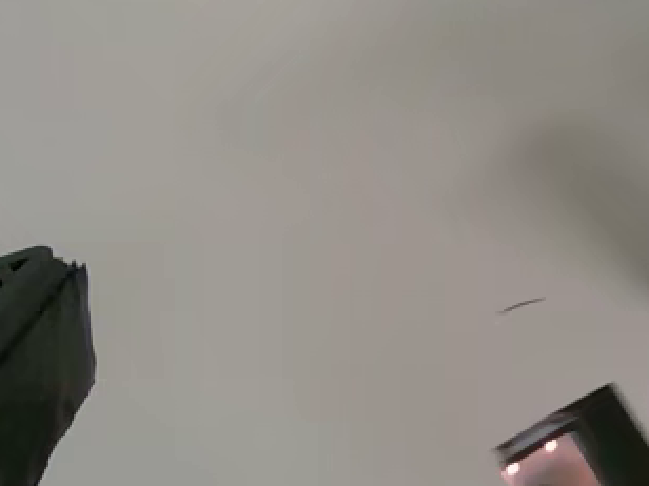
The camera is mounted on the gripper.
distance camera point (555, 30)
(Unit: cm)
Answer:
49.4 centimetres.
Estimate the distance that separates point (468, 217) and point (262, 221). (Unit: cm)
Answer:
11.1 centimetres.
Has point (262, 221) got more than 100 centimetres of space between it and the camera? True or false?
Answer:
False.
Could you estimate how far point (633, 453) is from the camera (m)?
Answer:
0.392 metres.
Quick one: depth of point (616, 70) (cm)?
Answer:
48.2 centimetres.
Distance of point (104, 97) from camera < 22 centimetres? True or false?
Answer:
False.
